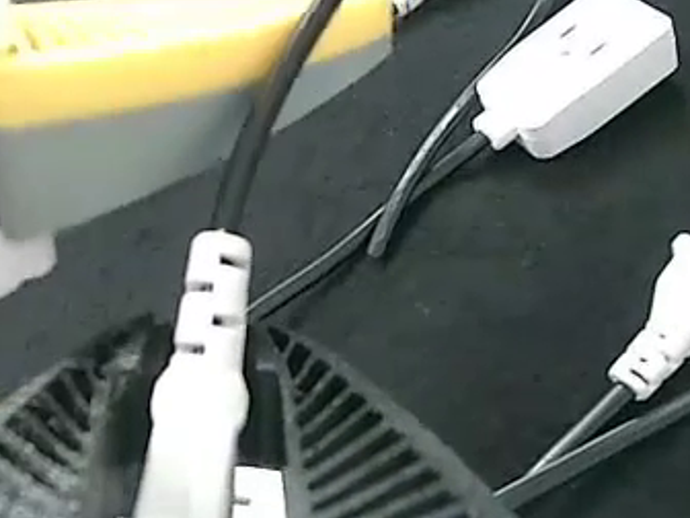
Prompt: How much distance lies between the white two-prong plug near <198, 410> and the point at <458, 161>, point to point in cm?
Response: 16.4cm

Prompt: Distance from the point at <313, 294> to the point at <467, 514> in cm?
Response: About 15.6cm.

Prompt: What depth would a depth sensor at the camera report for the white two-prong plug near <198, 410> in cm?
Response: I'd say 11.0cm.

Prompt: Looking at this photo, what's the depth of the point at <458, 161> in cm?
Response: About 26.1cm.

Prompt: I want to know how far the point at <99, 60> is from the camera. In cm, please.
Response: The point at <99, 60> sits about 10.1cm away.

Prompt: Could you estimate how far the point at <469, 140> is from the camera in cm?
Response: Close to 26.3cm.

